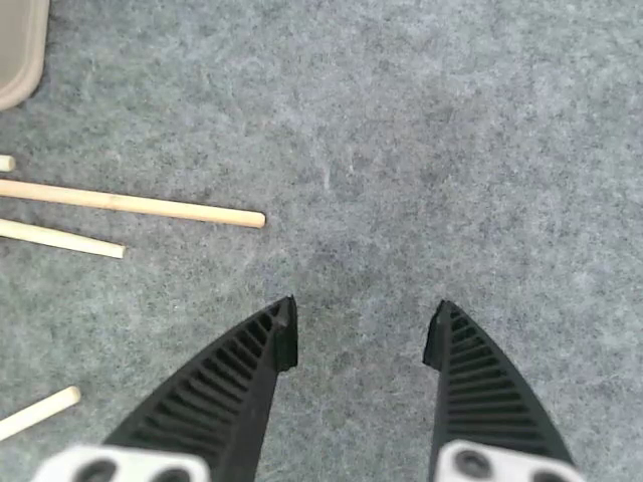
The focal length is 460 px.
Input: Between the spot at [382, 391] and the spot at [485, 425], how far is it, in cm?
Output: 7.6 centimeters
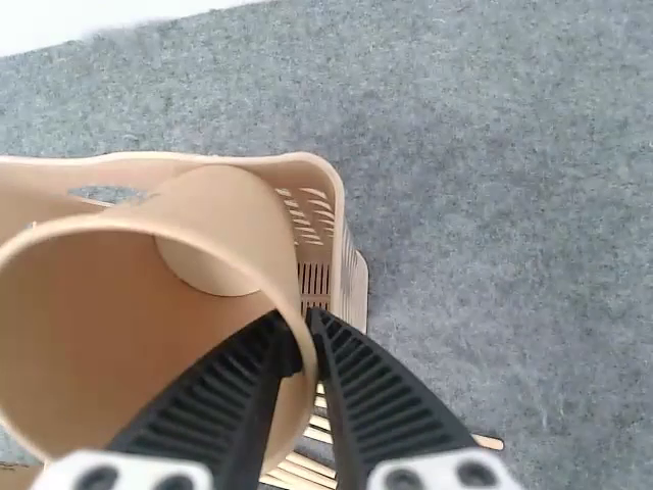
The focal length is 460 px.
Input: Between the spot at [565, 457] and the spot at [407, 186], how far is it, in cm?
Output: 18.5 centimeters
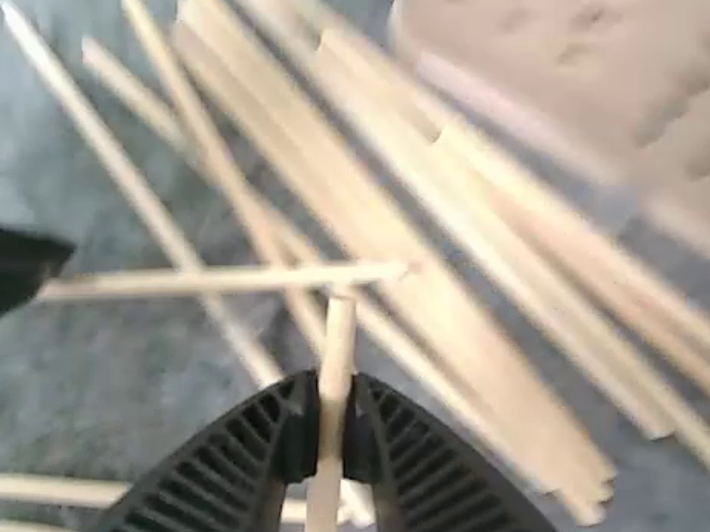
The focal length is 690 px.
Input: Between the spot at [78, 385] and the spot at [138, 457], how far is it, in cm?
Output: 2.9 centimeters
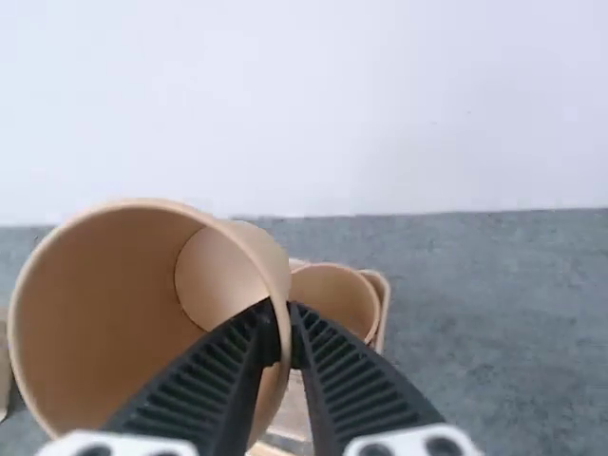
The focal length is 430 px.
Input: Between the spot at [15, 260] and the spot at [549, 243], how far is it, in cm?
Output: 66.6 centimeters
